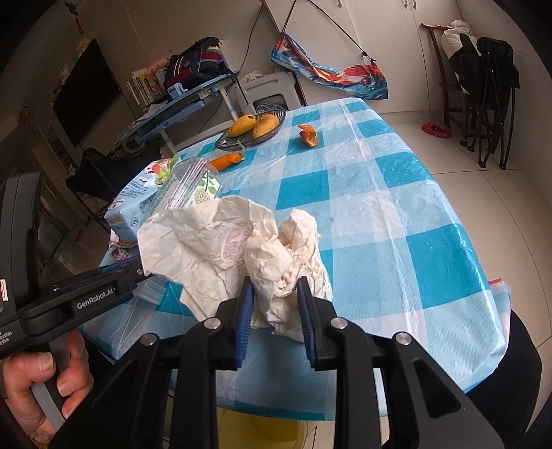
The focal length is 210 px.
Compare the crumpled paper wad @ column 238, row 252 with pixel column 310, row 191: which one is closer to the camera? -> The closer one is the crumpled paper wad @ column 238, row 252.
